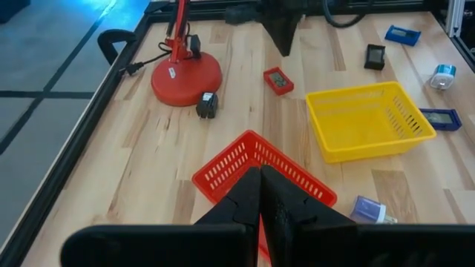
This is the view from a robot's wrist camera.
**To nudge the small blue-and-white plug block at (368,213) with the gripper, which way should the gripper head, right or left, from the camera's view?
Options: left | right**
right

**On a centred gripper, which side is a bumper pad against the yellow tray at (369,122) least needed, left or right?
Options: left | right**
left

